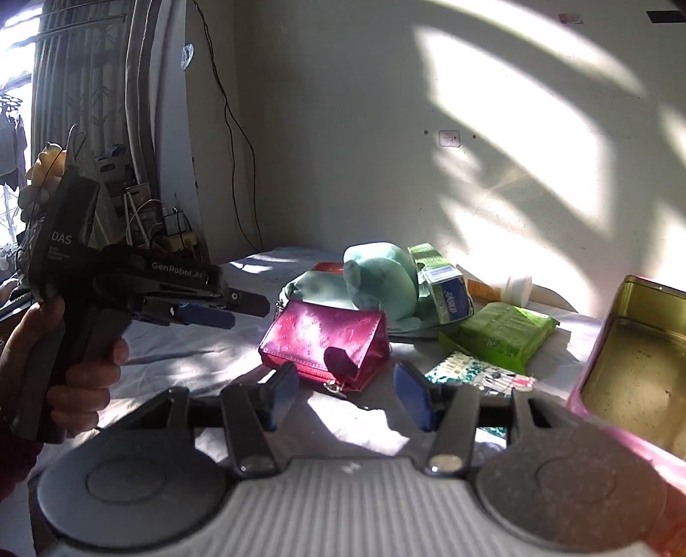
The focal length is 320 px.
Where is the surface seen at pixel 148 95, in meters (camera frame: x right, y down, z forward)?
(-0.653, -0.652, 0.725)

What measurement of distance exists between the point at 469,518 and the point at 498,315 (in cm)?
29.1

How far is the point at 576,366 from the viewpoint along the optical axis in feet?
0.790

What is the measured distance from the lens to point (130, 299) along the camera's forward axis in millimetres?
163

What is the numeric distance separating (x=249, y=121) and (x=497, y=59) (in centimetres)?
57.4

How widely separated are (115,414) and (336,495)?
0.912 ft

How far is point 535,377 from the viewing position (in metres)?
0.239

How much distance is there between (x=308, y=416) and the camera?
22.4cm

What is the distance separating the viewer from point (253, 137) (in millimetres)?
666

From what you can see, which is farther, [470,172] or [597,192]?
[470,172]

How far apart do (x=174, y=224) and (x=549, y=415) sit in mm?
838

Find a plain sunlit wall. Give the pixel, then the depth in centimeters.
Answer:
[343, 129], 50.0 centimeters

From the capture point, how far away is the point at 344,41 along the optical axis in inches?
16.57

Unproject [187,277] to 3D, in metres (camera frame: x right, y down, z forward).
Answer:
(-0.099, -0.013, 0.175)

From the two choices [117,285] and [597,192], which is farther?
[597,192]

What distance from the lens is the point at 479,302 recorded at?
15.29 inches

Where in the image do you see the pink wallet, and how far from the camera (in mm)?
(326,339), 252 mm

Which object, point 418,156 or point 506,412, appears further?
point 418,156

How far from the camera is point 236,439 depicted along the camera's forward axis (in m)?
0.064
